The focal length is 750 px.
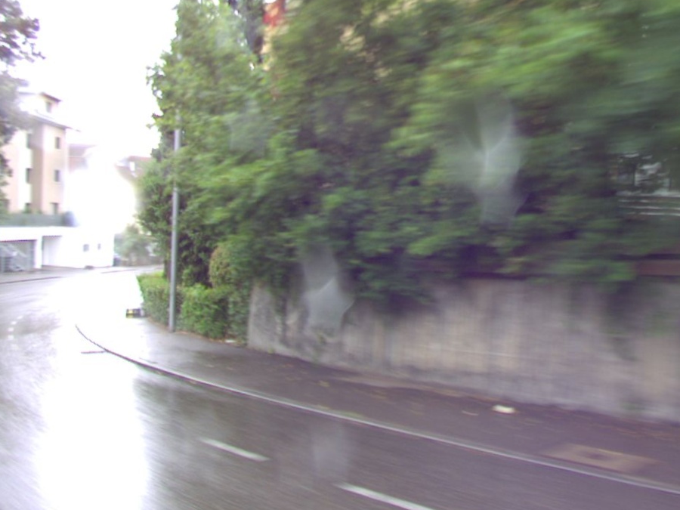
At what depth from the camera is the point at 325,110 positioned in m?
10.9

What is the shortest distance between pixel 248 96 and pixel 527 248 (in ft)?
16.5

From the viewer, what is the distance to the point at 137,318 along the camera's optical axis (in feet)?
61.0

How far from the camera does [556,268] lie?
741 centimetres

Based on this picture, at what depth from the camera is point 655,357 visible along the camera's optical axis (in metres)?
6.90

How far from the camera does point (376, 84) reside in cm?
1040

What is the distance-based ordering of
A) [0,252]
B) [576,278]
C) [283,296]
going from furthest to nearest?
[0,252] → [283,296] → [576,278]

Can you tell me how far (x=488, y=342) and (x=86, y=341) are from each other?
864 centimetres

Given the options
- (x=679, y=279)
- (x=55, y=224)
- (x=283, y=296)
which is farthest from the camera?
(x=55, y=224)

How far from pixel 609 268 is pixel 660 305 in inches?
22.8

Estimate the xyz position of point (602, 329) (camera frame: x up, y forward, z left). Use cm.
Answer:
(-73, 737, -263)

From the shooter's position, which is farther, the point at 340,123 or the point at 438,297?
the point at 340,123

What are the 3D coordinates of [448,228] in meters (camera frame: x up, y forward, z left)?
(0.29, 8.38, -1.23)

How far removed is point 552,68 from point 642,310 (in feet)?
8.41

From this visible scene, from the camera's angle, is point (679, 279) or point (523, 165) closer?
point (679, 279)

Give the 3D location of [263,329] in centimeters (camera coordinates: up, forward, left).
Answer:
(-126, 1336, 131)

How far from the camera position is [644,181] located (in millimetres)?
6884

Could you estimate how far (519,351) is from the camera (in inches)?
322

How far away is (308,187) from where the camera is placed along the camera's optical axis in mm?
10420

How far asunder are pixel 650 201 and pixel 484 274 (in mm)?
2139

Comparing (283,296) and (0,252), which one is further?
(0,252)

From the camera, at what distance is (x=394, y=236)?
888 centimetres

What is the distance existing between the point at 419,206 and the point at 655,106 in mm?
3744
